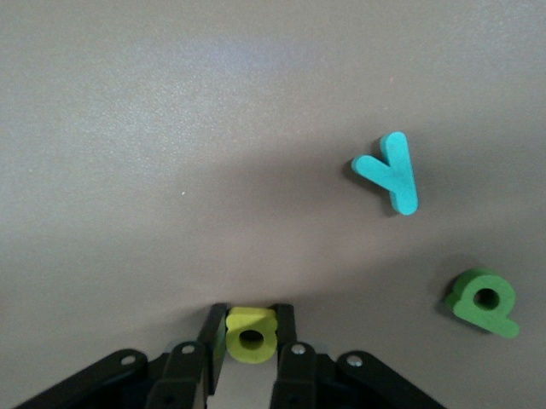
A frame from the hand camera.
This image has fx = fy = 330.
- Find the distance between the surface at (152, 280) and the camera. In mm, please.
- 156mm
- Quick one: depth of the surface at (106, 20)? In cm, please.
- 13.7cm
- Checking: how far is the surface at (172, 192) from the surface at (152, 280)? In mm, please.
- 44mm
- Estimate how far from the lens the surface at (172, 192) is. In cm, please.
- 14.8cm
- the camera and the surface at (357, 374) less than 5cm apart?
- No
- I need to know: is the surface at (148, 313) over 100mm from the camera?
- Yes
